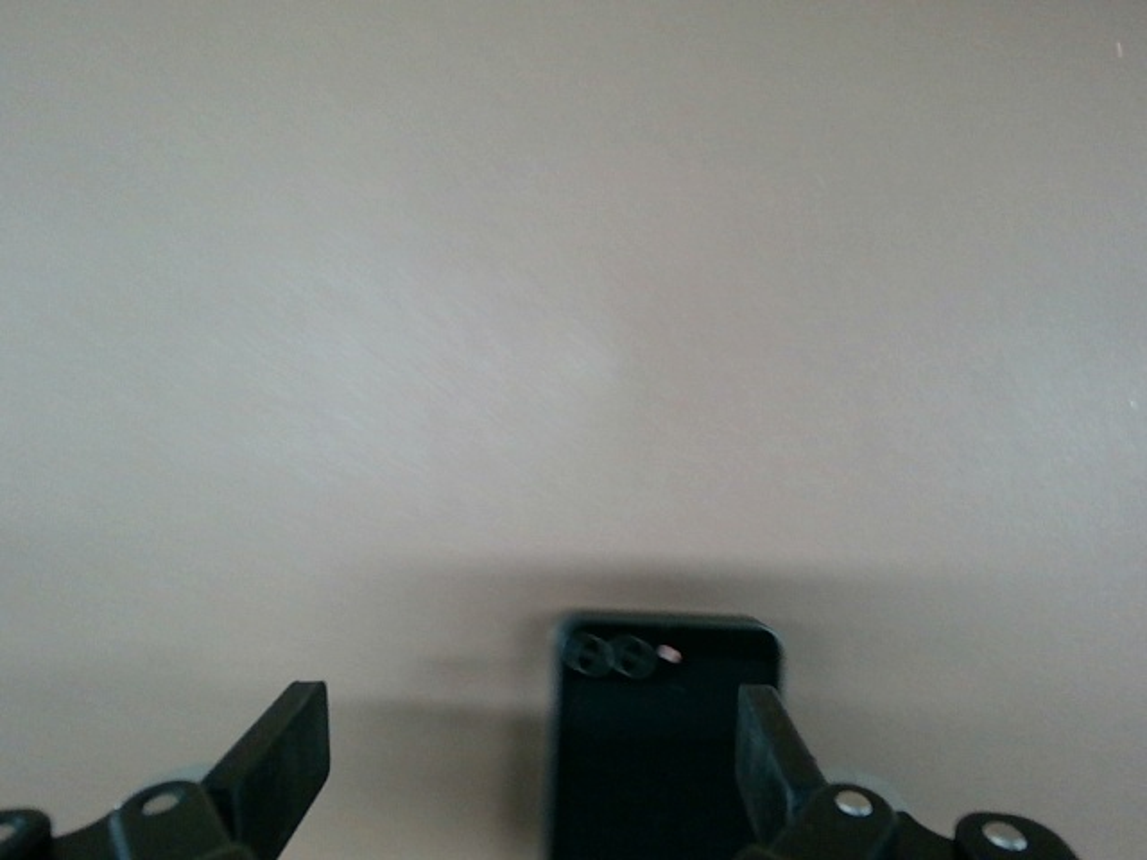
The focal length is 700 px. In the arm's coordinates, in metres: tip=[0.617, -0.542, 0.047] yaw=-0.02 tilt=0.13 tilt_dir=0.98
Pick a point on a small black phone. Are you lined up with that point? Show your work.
Small black phone: at (649, 726)
Going straight down, the gripper lands at: (535, 631)
Error right in the picture ~ 0.032 m
Error up in the picture ~ -0.021 m
Picture right, in the arm's axes = (cos(yaw), sin(yaw)) = (cos(-0.02), sin(-0.02)) = (1.000, -0.020)
Picture up, in the arm's axes = (-sin(yaw), cos(yaw)) = (0.020, 1.000)
Move = error right * picture right + error up * picture up = 0.032 * (1.000, -0.020) + (-0.021) * (0.020, 1.000) = (0.032, -0.022) m
New position = tip + move = (0.617, -0.542) + (0.032, -0.022) = (0.649, -0.564) m
Length of the move = sqrt(0.032**2 + (-0.022)**2) = 0.039 m
Lined up (within 0.02 m)? 0.039 >= 0.02, so no
